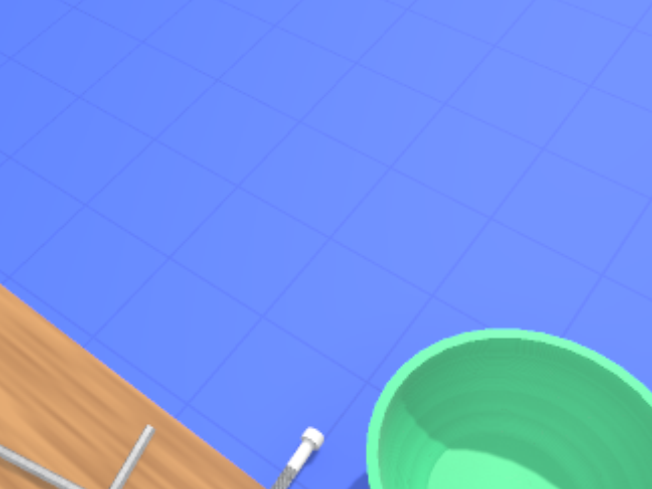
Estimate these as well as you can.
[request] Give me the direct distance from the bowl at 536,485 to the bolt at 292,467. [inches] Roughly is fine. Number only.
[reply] 3
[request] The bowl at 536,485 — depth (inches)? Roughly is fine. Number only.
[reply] 10
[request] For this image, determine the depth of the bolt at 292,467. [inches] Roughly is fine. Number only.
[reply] 10
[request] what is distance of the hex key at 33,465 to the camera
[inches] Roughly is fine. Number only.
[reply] 10
